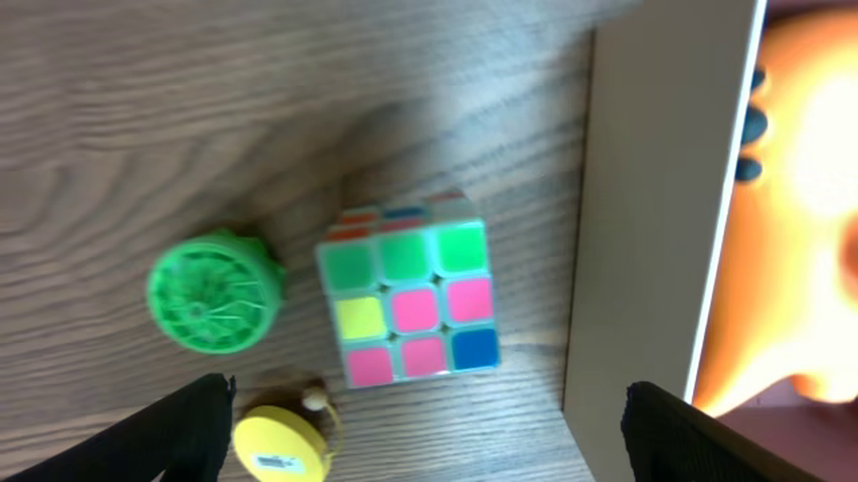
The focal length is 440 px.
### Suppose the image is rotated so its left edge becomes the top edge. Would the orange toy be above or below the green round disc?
Below

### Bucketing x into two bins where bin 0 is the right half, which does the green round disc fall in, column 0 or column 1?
Column 1

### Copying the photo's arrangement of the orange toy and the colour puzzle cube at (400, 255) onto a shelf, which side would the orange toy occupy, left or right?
Right

